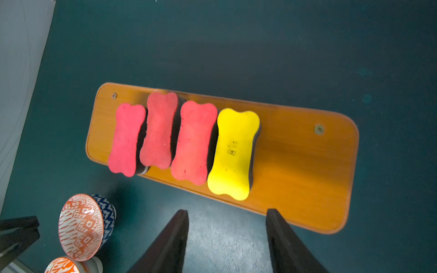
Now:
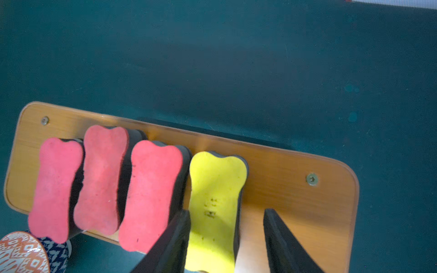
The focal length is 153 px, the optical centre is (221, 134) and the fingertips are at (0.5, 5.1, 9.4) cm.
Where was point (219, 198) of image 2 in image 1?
[238, 141]
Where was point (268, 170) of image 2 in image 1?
[281, 123]
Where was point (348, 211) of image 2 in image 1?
[349, 153]
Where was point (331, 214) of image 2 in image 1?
[335, 156]
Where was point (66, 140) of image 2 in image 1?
[133, 105]
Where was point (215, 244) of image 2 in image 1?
[235, 174]
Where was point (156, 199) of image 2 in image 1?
[199, 141]
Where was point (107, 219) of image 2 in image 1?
[163, 157]
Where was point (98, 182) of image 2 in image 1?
[157, 132]
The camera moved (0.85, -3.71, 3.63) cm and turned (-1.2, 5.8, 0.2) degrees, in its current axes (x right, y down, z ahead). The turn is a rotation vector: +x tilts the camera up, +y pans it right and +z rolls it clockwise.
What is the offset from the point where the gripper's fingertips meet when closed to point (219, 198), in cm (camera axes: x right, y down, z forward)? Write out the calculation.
Match in image 1: (238, 141)
Lens distortion: small
With the camera's turn undone = (238, 141) rotated by (1.2, -5.8, -0.2) degrees = (222, 138)
Disparity in y = 138 - 198 = -60 px
Pixels from centre = 138 - 134 = 4 px
Depth = (focal length * move down - pixels from centre * move ahead) / disparity = (153 * (-3.71) - 4 * 3.63) / (-60) = (-567.63 - 14.52) / (-60) = -582.15 / (-60) = 9.7 cm
Right of the camera ~ -0.1 cm
Down from the camera ~ 3.8 cm
From the fingertips = (right, down, depth) - fingertips = (-0.1, 3.8, 9.7) - (0.5, 5.1, 9.4) = (-0.6, -1.3, 0.3) cm
If I closed now, would that point be between the fingertips? maybe
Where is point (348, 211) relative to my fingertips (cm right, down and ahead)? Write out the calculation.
Match in image 1: (349, 153)
Lens distortion: small
With the camera's turn undone = (349, 153) rotated by (1.2, -5.8, -0.2) degrees = (324, 148)
Disparity in y = 148 - 211 = -63 px
Pixels from centre = 148 - 134 = 14 px
Depth = (focal length * move down - pixels from centre * move ahead) / disparity = (153 * (-3.71) - 14 * 3.63) / (-63) = (-567.63 - 50.82) / (-63) = -618.45 / (-63) = 9.8 cm
Right of the camera ~ 8.1 cm
Down from the camera ~ 4.6 cm
From the fingertips = (right, down, depth) - fingertips = (8.1, 4.6, 9.8) - (0.5, 5.1, 9.4) = (7.6, -0.5, 0.4) cm
If I closed now, would that point be between the fingertips? no
